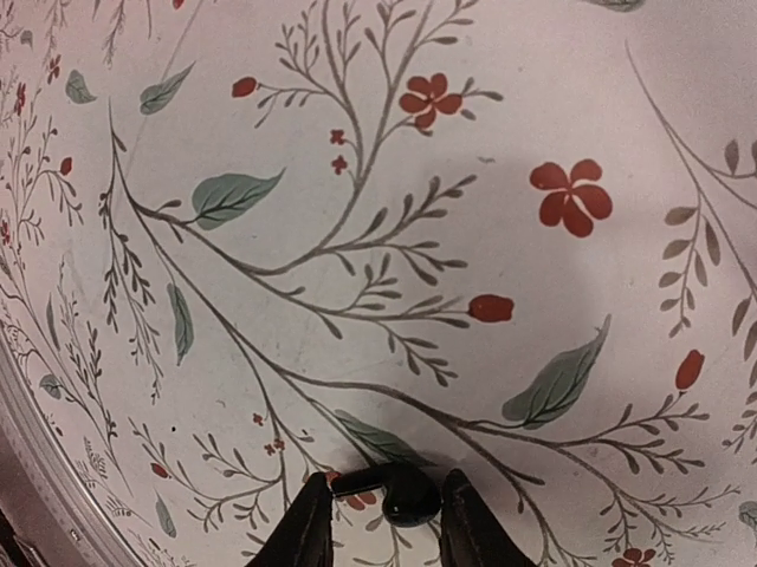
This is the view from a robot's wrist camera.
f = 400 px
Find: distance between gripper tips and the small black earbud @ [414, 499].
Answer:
0.008 m.
